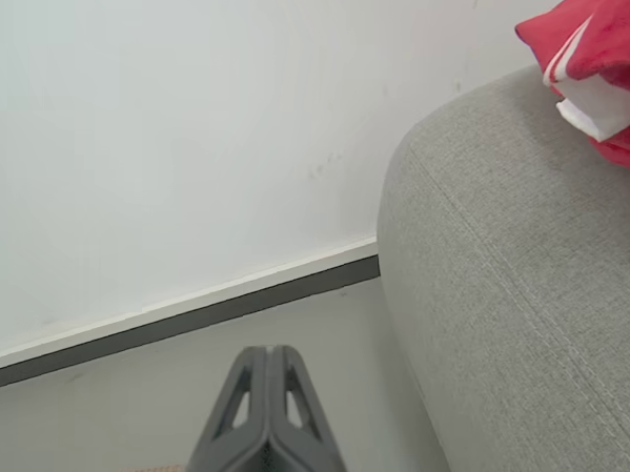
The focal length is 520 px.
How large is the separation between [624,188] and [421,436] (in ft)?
1.272

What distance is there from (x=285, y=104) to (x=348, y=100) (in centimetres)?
7.9

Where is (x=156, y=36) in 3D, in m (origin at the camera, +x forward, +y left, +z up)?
(0.620, 0.184, 0.226)

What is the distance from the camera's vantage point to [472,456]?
0.285 meters

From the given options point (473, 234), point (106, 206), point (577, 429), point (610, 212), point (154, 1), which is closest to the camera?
point (577, 429)

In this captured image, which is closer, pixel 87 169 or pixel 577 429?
pixel 577 429

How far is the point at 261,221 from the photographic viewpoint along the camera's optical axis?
75.1 centimetres

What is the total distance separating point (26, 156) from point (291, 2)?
37.8 centimetres

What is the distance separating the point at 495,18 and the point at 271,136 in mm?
296

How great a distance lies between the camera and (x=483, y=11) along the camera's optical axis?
65.7 centimetres

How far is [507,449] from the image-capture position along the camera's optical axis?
9.57 inches

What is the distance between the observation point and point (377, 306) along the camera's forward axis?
763 mm

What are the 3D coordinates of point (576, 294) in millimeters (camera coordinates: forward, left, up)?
(240, -118, -27)

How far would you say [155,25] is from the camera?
0.615 meters

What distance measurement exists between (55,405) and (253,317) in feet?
1.148

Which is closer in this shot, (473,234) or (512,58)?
(473,234)

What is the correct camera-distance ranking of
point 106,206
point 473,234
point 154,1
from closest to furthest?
point 473,234 → point 154,1 → point 106,206

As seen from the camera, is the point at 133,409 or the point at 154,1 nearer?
the point at 154,1

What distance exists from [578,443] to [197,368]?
24.88 inches

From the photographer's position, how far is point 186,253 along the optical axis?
0.759 meters

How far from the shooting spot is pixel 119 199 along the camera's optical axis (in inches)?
27.74

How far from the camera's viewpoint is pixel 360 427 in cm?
59.3

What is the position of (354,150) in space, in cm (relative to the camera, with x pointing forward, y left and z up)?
(72.0, -5.0, 11.1)
